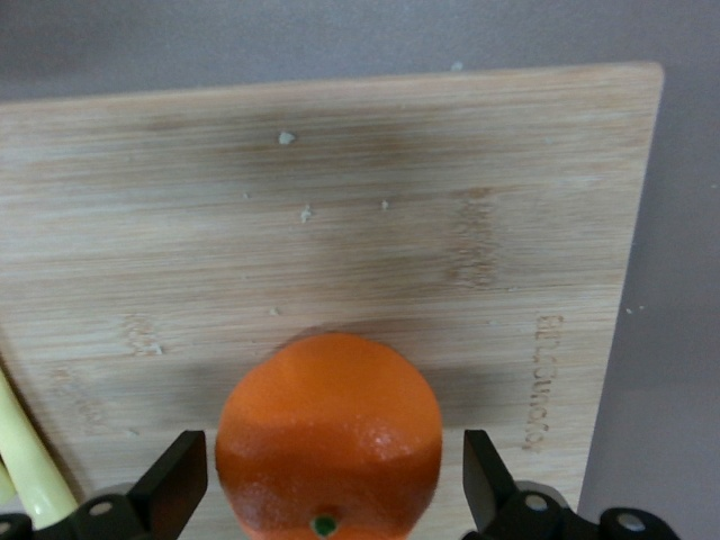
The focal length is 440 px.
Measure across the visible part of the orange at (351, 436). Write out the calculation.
Real size ~ 6.9 cm
Edges: (217, 436), (441, 436)
Size in pixels = 441 - 217 = 224 px
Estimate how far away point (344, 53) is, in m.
0.136
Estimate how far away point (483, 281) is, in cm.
15.5
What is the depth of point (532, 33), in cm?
13.5
